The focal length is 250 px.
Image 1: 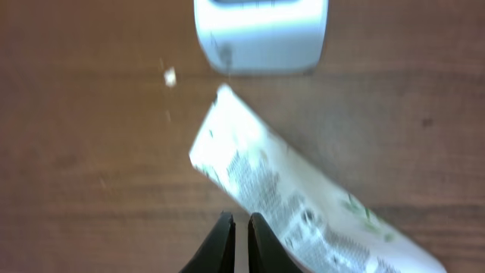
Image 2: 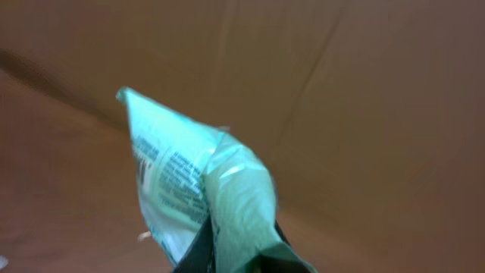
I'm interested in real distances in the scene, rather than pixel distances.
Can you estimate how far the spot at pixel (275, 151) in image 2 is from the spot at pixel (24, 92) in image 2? 59.5 centimetres
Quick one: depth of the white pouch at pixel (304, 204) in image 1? 18.7 centimetres
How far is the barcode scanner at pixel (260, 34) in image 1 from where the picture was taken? 17.3 centimetres
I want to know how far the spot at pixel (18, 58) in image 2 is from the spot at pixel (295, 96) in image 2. 67.5 centimetres
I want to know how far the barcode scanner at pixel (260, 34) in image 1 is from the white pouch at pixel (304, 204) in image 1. 13.0 centimetres
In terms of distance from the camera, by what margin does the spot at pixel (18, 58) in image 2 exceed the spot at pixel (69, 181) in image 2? 16.0 centimetres
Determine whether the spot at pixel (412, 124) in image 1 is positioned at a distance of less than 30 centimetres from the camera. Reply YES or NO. YES
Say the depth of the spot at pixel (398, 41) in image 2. 28.5 centimetres
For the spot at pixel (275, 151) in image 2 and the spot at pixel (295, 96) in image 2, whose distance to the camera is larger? The spot at pixel (275, 151) in image 2
